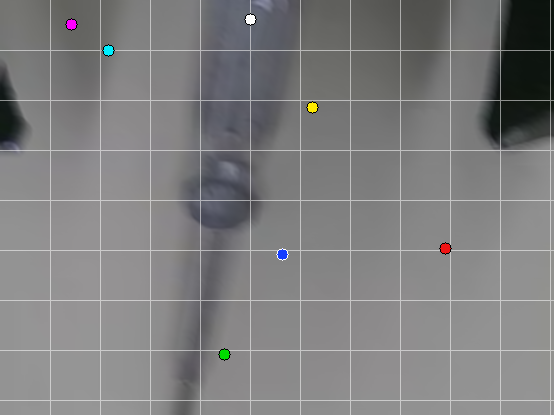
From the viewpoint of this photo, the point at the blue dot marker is 5.1 in away.
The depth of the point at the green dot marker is 5.5 in.
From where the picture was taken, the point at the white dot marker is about 4.3 in away.
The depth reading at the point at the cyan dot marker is 4.6 in.
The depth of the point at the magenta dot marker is 4.6 in.
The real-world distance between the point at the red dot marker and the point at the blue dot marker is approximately 1.2 in.
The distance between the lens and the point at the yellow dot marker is 4.7 in.
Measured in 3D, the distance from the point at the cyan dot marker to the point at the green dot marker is 2.5 in.
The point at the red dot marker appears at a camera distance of 5.0 in.
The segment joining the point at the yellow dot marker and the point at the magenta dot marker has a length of 1.7 in.
